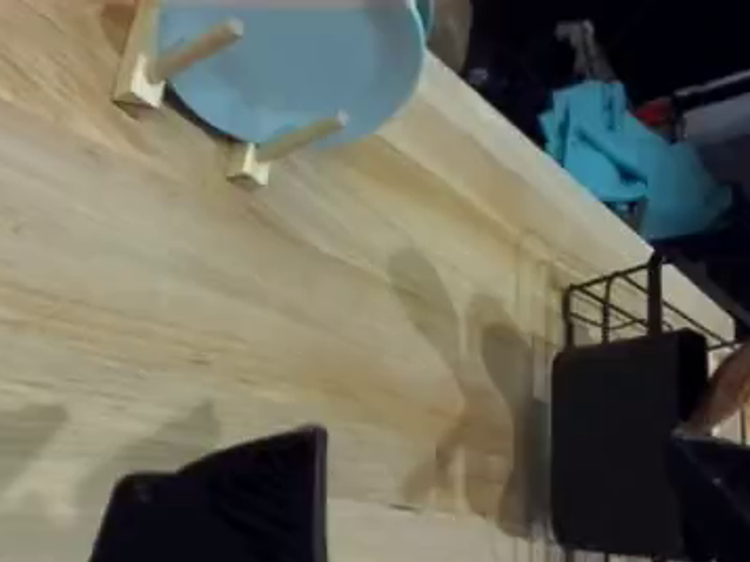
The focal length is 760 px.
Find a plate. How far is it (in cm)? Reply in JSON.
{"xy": [323, 59], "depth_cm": 32.8}
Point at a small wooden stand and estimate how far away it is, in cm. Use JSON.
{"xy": [254, 156], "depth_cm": 37.7}
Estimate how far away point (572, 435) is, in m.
0.536
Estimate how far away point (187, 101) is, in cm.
35.2
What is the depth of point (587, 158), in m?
2.183
